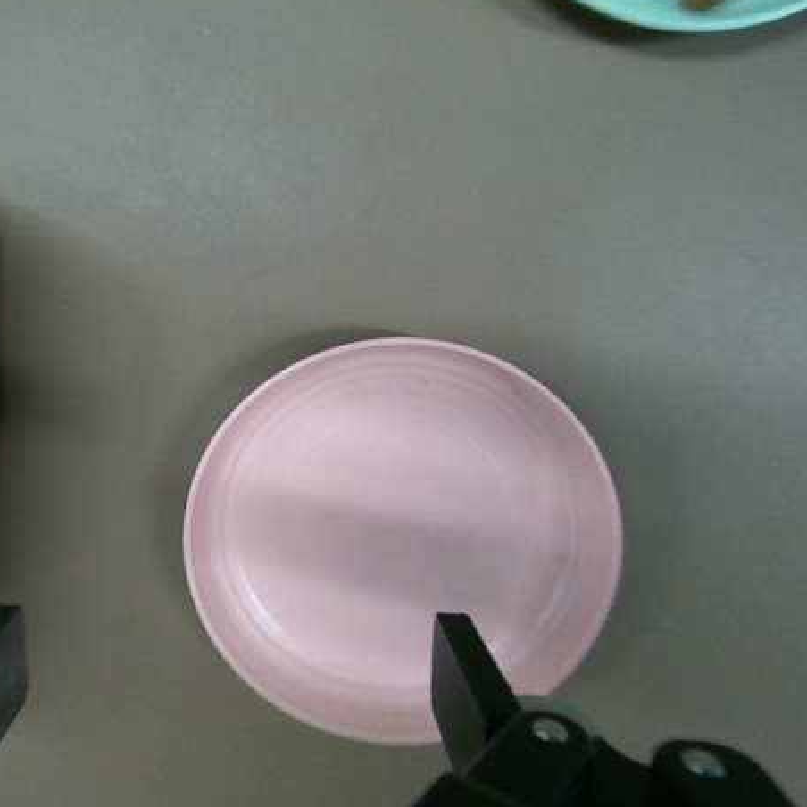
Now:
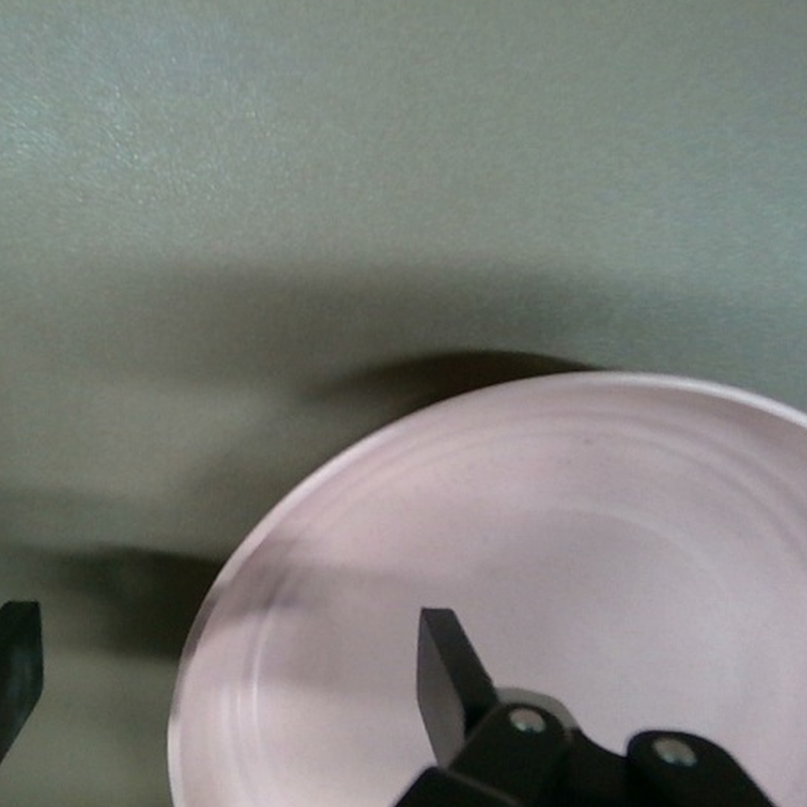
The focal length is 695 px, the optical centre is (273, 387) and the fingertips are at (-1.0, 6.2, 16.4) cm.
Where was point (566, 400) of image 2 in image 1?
[414, 355]
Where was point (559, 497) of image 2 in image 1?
[410, 412]
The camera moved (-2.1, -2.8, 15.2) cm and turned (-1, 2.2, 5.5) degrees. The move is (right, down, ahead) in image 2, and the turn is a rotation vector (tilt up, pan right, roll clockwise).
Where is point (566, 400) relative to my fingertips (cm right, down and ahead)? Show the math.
Same point in image 1: (414, 355)
Lens distortion: small
Without the rotation = (414, 355) rotated by (1, -2.2, -5.5) degrees = (382, 331)
Parallax in x = 382 - 566 = -184 px
Pixels from centre = 382 - 273 = 109 px
Depth = (focal length * move right - pixels from centre * move ahead) / parallax = (695 * (-2.1) - 109 * 15.2) / (-184) = (-1459.5 - 1656.8) / (-184) = -3116.3 / (-184) = 16.9 cm
Right of the camera = (x - centre x) * depth / focal length = (566 - 273) * 16.9 / 695 = 7.1 cm
Down from the camera = (y - centre y) * depth / focal length = (400 - 387) * 16.9 / 695 = 0.3 cm
Offset = (right, down, depth) - fingertips = (7.1, 0.3, 16.9) - (-1.0, 6.2, 16.4) = (8.1, -5.9, 0.5) cm
Is that point where the fingertips would close? no
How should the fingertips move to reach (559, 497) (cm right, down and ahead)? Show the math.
Same point in image 1: (410, 412)
Lens distortion: small
Without the rotation = (410, 412) rotated by (1, -2.2, -5.5) degrees = (384, 388)
Parallax in x = 384 - 559 = -175 px
Pixels from centre = 384 - 273 = 111 px
Depth = (focal length * move right - pixels from centre * move ahead) / parallax = (695 * (-2.1) - 111 * 15.2) / (-175) = (-1459.5 - 1687.2) / (-175) = -3146.7 / (-175) = 18.0 cm
Right of the camera = (x - centre x) * depth / focal length = (559 - 273) * 18.0 / 695 = 7.4 cm
Down from the camera = (y - centre y) * depth / focal length = (497 - 387) * 18.0 / 695 = 2.8 cm
Offset = (right, down, depth) - fingertips = (7.4, 2.8, 18.0) - (-1.0, 6.2, 16.4) = (8.4, -3.4, 1.6) cm
Is that point where the fingertips would close? no
